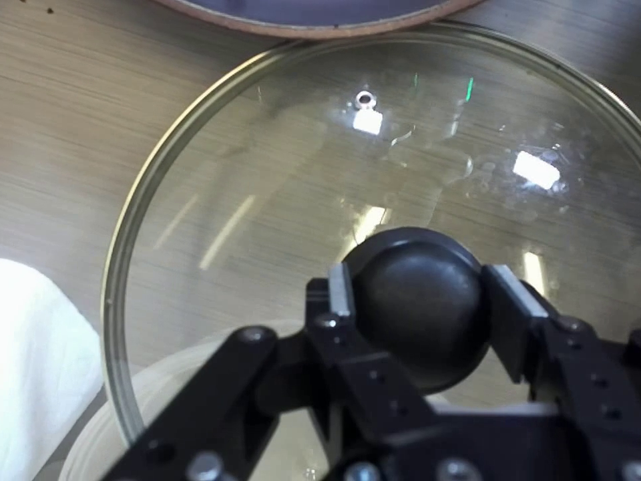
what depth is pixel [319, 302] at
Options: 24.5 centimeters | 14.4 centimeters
14.4 centimeters

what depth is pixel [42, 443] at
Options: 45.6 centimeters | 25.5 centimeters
25.5 centimeters

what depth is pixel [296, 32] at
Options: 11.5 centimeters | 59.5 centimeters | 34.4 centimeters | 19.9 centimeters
19.9 centimeters

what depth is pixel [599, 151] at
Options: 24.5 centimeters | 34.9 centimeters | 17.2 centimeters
24.5 centimeters

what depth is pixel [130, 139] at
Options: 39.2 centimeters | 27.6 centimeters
27.6 centimeters

